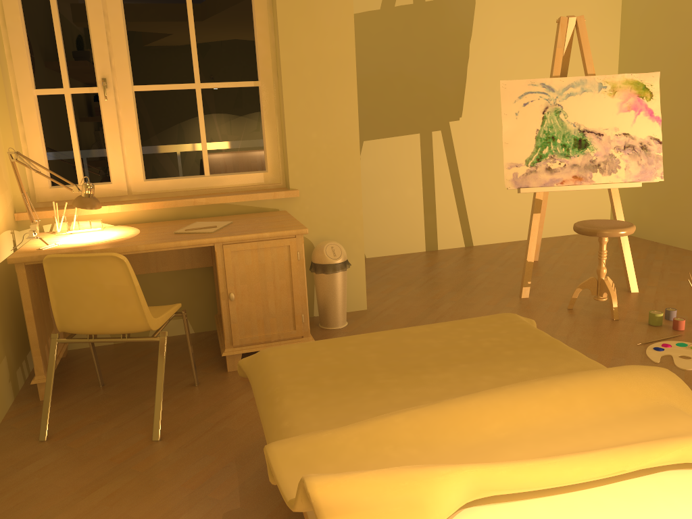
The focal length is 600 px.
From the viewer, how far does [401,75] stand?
5.15 meters

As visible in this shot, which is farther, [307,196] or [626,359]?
[307,196]

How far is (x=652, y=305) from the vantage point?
12.4 ft

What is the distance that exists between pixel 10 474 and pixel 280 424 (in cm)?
128

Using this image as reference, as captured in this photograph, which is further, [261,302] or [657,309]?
[657,309]

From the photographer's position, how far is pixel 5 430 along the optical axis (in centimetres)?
263

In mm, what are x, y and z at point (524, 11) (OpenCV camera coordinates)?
(1587, -2199, 5322)

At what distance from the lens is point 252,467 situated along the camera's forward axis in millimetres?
2254

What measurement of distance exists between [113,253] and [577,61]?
188 inches

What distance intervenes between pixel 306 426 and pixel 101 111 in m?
2.56

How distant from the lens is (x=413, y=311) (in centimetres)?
391

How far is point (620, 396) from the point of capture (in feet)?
5.63

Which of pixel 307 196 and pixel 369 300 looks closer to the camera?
pixel 307 196

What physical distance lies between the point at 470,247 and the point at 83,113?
353 cm

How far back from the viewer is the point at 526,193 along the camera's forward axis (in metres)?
5.72

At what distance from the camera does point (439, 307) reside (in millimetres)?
3962

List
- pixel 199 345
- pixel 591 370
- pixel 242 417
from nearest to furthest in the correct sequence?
pixel 591 370, pixel 242 417, pixel 199 345

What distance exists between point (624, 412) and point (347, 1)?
2.81 metres

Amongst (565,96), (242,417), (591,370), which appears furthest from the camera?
(565,96)

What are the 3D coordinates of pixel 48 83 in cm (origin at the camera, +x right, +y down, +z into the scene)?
(-167, -99, 336)

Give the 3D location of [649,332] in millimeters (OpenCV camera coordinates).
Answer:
(1705, 408, 3364)

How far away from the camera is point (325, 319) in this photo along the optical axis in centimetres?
367

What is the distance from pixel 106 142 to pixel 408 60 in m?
2.74
